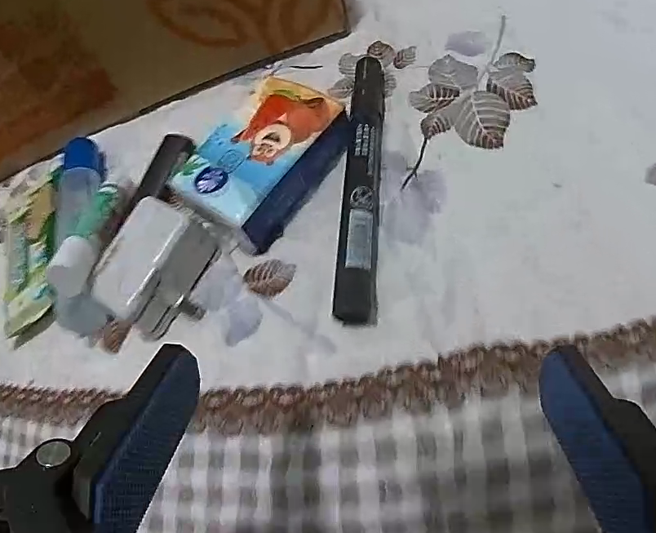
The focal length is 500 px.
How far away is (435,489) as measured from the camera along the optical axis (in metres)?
0.142

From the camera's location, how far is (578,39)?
8.05 inches

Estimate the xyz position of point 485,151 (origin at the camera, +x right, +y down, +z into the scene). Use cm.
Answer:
(6.5, -4.7, 19.6)

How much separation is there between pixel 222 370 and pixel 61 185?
0.525ft

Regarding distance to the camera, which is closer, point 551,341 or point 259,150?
point 551,341

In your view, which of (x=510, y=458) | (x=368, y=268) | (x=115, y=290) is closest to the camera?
(x=510, y=458)

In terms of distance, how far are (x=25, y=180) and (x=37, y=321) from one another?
0.126 metres

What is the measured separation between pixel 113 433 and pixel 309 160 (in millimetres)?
150

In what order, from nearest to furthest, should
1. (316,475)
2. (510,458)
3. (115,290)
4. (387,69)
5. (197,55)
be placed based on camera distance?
(510,458), (316,475), (115,290), (387,69), (197,55)

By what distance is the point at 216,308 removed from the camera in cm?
20.7

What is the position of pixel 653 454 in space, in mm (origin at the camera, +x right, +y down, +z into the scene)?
(54, 34, 68)

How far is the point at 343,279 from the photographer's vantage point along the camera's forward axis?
18.1 centimetres

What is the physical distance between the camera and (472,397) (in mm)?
151

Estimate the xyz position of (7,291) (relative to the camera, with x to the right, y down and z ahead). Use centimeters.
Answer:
(-19.0, 2.0, 25.4)

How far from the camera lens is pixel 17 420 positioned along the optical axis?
216mm

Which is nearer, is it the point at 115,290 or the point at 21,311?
the point at 115,290

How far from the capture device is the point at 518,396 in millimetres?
146

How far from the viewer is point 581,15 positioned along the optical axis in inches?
8.31

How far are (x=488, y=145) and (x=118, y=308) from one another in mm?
171

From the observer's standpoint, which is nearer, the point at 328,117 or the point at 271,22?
the point at 328,117

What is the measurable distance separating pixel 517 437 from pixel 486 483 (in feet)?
0.056

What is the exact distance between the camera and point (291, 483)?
0.524 feet

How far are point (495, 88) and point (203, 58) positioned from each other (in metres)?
0.165
